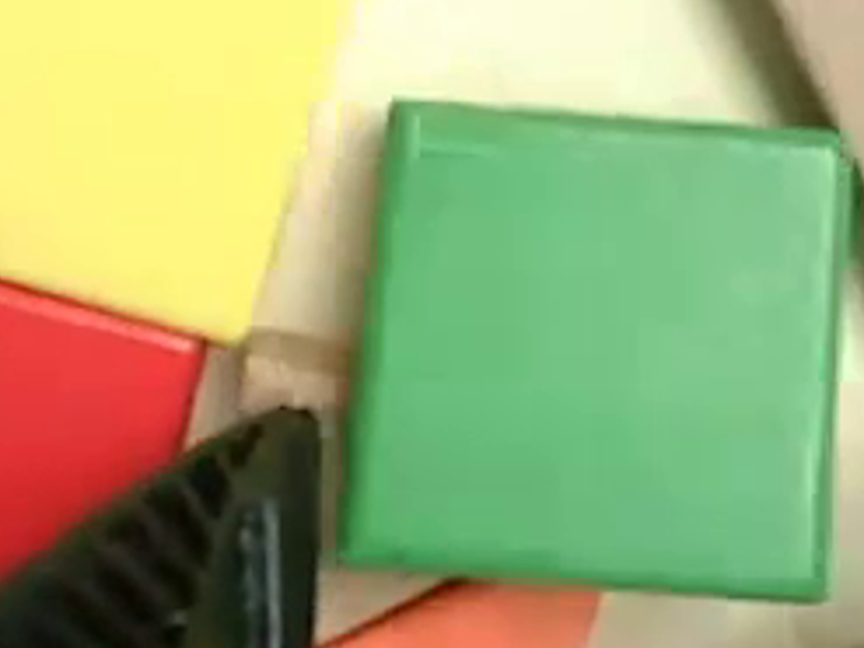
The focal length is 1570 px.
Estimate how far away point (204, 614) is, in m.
0.103
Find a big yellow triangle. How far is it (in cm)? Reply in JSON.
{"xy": [8, 33], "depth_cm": 12.6}
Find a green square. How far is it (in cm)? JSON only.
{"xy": [606, 295], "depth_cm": 12.2}
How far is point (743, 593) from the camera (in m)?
0.122
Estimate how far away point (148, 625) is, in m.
0.099
